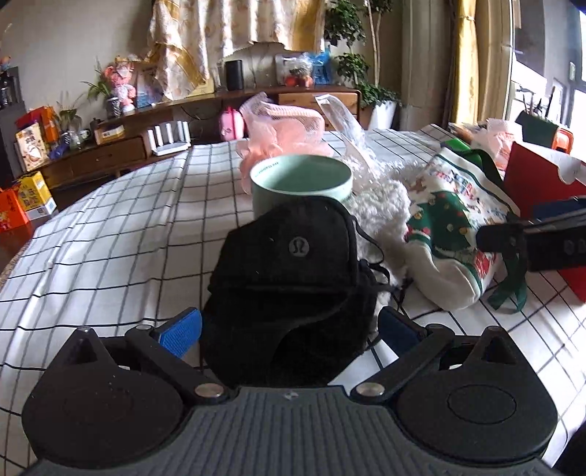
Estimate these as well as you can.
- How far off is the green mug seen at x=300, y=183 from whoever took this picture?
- 10 inches
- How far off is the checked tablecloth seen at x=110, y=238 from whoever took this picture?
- 11 inches
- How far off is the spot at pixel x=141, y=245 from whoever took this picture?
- 11 inches
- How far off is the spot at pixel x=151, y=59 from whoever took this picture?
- 50 inches
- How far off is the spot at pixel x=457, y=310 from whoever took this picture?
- 7 inches
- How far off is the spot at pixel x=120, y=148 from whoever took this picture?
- 53 inches
